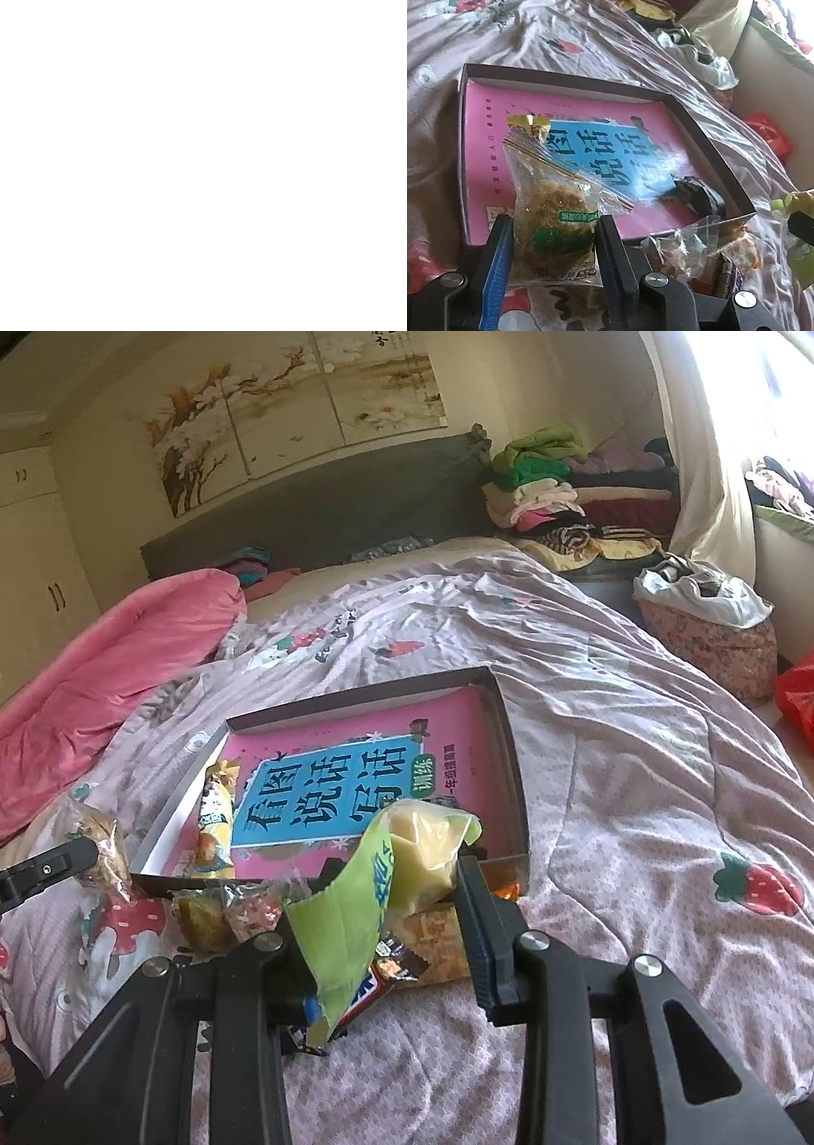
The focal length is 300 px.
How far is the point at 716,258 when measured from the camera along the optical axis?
9.88 inches

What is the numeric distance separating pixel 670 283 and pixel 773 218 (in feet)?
1.233

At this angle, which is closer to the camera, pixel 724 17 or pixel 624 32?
pixel 624 32

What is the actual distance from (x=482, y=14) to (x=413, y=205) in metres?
0.451

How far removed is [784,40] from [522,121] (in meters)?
1.843

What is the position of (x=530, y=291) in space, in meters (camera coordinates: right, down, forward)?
(-0.051, 0.085, 0.183)

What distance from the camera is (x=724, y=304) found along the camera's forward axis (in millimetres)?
76

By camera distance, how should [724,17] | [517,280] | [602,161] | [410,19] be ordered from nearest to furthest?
[517,280] < [602,161] < [410,19] < [724,17]

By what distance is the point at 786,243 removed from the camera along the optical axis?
1.199 feet

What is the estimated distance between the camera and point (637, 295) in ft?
0.249

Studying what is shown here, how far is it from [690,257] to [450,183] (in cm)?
19.2

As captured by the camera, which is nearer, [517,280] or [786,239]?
[517,280]

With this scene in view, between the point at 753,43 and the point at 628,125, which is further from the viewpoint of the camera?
the point at 753,43

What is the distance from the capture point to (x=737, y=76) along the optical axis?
69.33 inches

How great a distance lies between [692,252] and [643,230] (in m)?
0.060

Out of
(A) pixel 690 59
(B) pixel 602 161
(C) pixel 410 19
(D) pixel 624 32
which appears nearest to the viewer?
(B) pixel 602 161

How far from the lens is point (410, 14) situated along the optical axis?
0.352m

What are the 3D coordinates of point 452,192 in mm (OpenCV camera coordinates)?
(-117, 22, 199)

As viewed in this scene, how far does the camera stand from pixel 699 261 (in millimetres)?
217

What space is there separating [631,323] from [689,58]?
1505 mm

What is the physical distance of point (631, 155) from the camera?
0.340m

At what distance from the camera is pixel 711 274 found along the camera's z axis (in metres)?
0.239

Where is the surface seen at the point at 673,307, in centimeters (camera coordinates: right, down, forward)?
(1.7, 3.5, 6.8)
